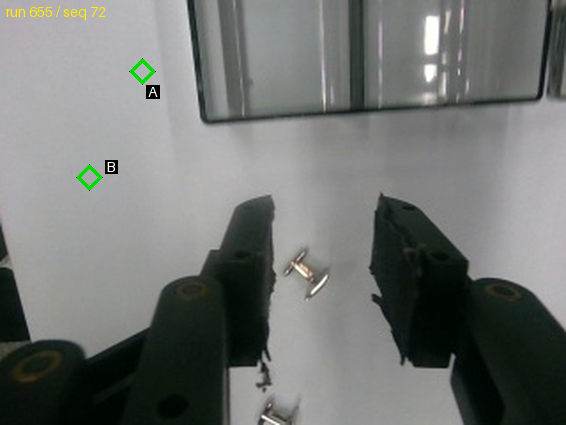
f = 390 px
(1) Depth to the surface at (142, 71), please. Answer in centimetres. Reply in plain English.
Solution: About 17.0 cm.
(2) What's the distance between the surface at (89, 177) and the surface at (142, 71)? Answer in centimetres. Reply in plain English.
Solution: Roughly 5.6 cm in a straight line.
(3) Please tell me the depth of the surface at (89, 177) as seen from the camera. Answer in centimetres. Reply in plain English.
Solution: It's roughly 18.1 cm from the lens.
